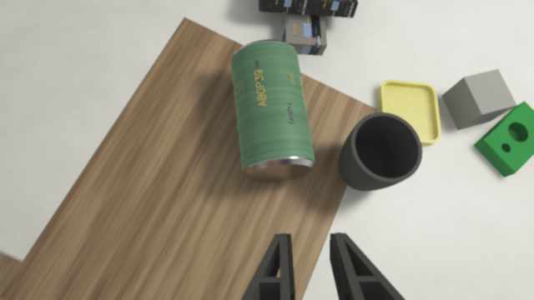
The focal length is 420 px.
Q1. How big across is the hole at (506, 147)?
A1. about 1.1 centimetres

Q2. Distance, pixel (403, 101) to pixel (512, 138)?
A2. about 12.0 centimetres

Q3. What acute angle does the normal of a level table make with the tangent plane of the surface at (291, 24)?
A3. about 90°

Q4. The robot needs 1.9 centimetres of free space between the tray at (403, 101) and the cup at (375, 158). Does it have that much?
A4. no

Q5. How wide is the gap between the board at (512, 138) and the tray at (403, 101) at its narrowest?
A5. about 4.3 centimetres

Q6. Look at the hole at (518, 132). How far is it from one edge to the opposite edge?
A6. about 2.3 centimetres

